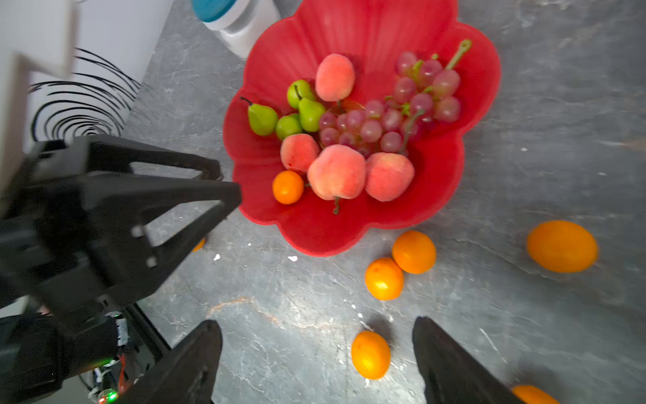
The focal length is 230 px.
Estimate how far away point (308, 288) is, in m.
0.240
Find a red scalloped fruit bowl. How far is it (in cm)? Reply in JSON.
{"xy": [366, 30], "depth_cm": 23.4}
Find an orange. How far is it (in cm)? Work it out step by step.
Location: (562, 246)
Edges: (562, 221), (562, 272)
Size in the image = 272 - 221 = 51 px
Physical size ≈ 3.1 cm
Depth = focal length · physical size / size in the image = 230 · 3.1 / 51 = 14.0 cm
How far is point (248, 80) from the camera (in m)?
0.261
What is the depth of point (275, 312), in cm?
25.2
